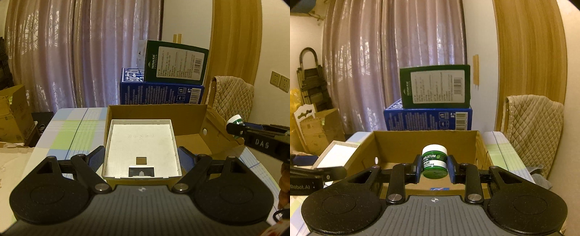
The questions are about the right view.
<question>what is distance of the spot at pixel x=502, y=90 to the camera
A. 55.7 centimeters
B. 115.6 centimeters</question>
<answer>A. 55.7 centimeters</answer>
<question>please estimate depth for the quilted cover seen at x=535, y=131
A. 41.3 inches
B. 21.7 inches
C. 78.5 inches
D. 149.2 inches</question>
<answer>B. 21.7 inches</answer>
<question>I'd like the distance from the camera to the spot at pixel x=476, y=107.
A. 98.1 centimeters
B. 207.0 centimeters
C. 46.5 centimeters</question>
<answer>A. 98.1 centimeters</answer>
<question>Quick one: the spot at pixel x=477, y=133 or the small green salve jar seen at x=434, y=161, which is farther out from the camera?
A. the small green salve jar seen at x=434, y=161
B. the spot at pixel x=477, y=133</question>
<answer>B. the spot at pixel x=477, y=133</answer>
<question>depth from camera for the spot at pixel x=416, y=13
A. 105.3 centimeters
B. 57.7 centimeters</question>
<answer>A. 105.3 centimeters</answer>
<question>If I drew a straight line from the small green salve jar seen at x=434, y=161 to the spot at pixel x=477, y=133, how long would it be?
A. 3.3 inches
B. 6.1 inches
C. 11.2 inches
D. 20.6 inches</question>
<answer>C. 11.2 inches</answer>
